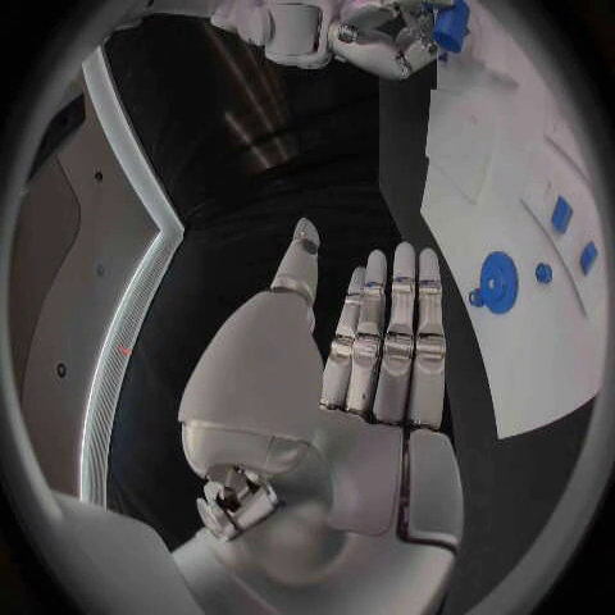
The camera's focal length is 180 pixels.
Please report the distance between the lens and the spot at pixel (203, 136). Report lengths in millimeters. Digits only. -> 882
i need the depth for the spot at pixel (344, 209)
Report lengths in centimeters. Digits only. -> 94.7
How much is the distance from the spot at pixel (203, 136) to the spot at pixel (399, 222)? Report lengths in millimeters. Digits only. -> 1360
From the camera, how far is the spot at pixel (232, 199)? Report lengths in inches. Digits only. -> 48.9
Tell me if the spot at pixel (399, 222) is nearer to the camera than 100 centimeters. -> Yes.
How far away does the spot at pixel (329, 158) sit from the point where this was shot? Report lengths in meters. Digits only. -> 0.934
